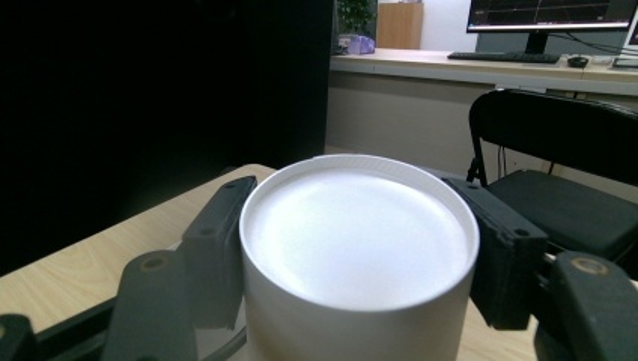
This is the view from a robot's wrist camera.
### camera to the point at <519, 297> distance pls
71 millimetres

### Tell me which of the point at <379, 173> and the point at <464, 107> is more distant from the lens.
the point at <464, 107>

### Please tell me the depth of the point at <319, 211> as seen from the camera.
89 millimetres

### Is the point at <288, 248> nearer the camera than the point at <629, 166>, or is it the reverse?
the point at <288, 248>

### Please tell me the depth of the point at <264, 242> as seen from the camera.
78 millimetres

